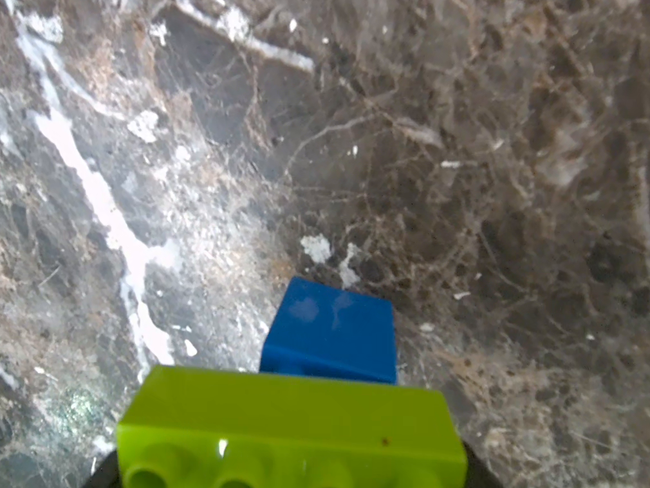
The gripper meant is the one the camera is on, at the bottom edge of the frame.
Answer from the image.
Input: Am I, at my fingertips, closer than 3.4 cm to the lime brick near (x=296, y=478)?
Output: Yes.
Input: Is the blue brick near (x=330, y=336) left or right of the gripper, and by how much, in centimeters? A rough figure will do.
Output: Right: 1 cm.
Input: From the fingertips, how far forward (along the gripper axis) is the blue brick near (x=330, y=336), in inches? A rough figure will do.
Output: 1 in.
